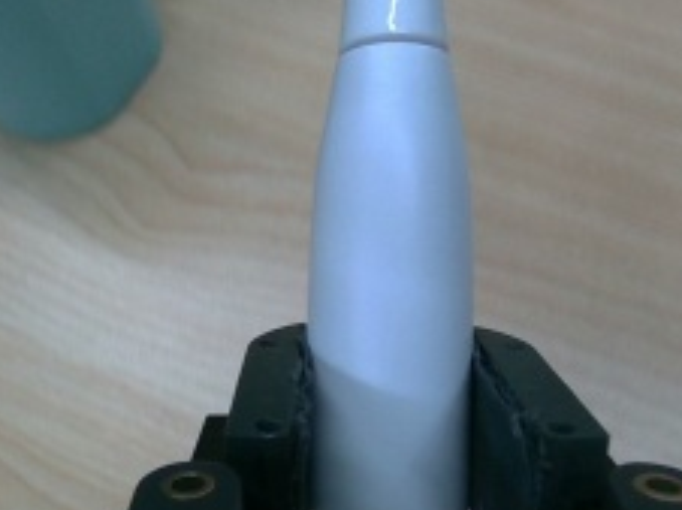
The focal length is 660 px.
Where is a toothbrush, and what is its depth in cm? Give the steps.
Position in the image: (390, 351)
Edge pixels: (309, 337), (472, 337)
Apparent size = 472 − 309 = 163 px
True size ≈ 2.3 cm
Distance = focal length × true size / apparent size = 660 × 2.3 / 163 = 9.3 cm
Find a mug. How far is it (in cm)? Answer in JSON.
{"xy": [13, 43], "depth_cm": 19.1}
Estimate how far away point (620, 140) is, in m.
0.201
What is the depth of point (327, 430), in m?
0.093
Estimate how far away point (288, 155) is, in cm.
21.5
